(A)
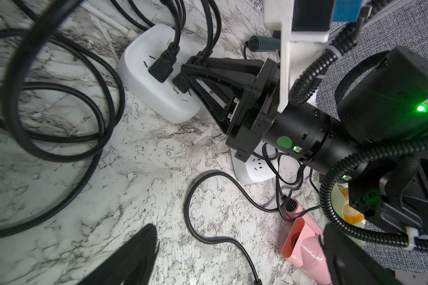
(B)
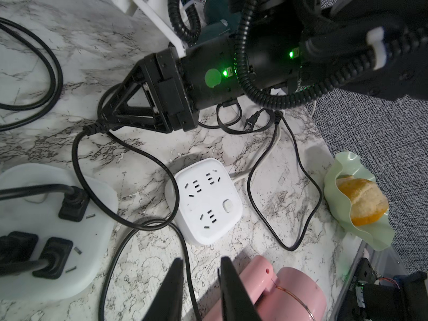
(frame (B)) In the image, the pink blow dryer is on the right.
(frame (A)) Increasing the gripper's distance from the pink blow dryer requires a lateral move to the left.
